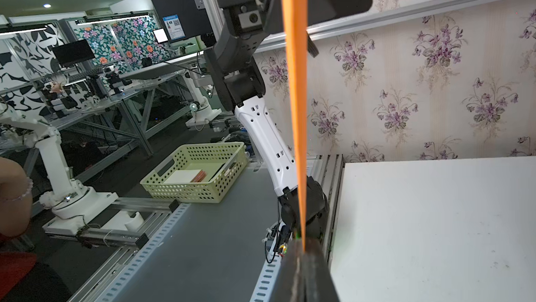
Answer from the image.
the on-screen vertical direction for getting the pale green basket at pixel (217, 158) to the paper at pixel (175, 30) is up
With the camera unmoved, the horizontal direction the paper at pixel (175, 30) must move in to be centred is right.
